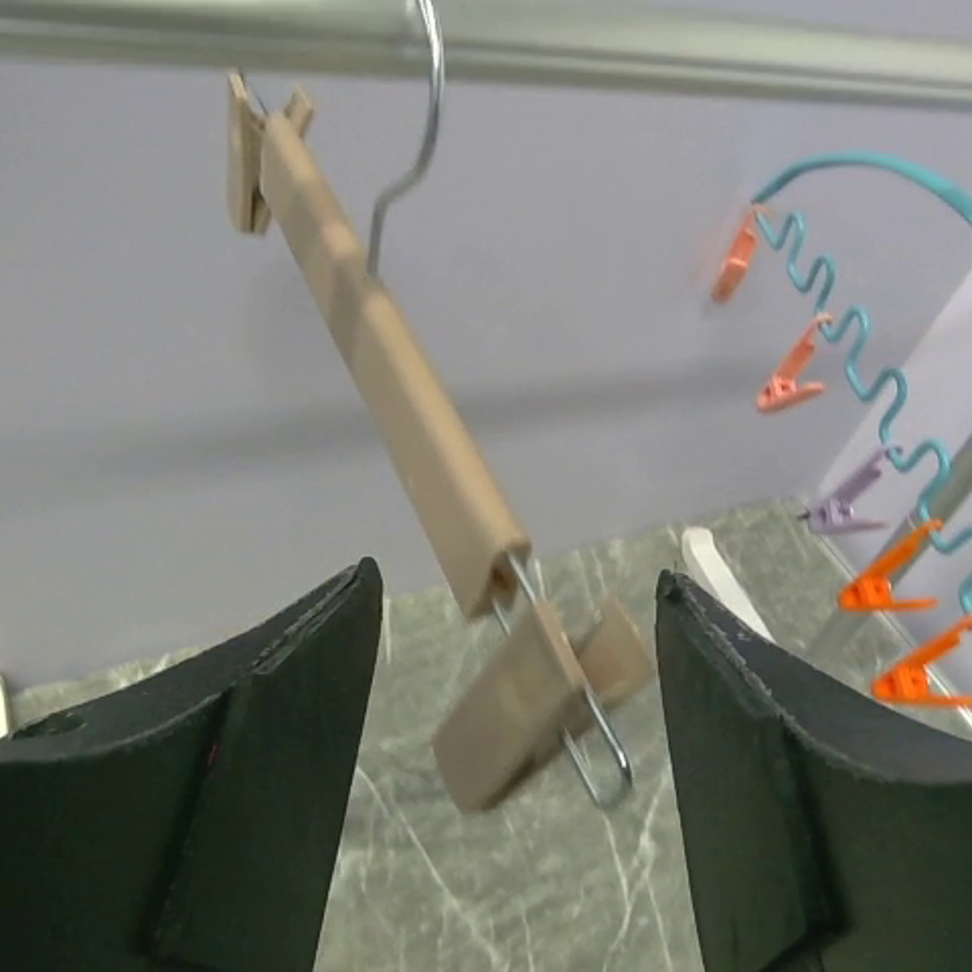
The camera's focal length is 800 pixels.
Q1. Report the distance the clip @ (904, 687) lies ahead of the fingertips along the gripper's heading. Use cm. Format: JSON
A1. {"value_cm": 9.4}

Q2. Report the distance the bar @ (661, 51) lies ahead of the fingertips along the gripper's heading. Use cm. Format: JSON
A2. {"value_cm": 13.7}

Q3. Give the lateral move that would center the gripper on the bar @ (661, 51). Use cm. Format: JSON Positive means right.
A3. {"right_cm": 3.3}

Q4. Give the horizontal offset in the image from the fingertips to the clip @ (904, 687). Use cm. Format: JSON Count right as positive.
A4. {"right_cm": 18.0}

